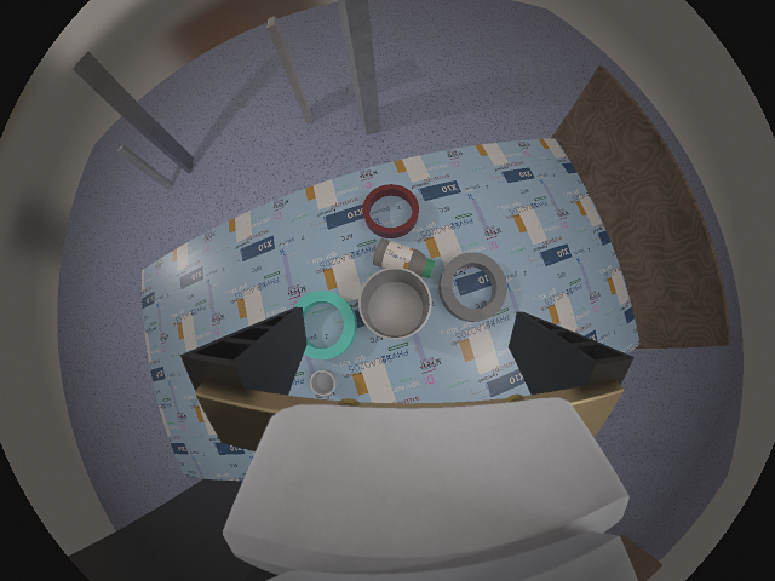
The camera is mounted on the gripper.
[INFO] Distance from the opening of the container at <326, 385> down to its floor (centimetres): 2.4
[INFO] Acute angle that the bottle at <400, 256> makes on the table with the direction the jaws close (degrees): 18
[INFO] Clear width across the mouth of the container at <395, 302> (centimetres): 9.2
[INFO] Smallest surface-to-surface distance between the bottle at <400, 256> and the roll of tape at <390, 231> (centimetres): 1.1
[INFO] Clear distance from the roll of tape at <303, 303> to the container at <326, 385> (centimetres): 1.7
